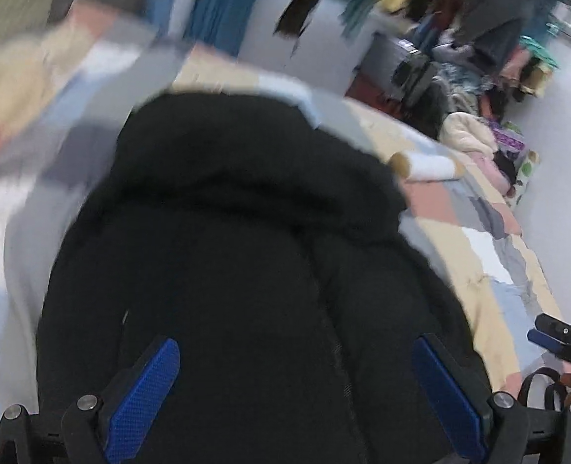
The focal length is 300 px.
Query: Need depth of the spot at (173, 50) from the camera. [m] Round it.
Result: That's 0.77 metres.
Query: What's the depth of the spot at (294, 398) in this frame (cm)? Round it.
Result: The depth is 25 centimetres.
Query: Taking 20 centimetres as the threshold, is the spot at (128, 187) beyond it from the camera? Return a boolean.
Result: True
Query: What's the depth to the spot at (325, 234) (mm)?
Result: Somewhere near 424 millimetres.
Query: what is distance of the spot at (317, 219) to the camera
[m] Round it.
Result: The spot at (317, 219) sits about 0.41 metres away.
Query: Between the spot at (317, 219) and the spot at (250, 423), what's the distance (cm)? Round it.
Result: Looks like 27 centimetres.
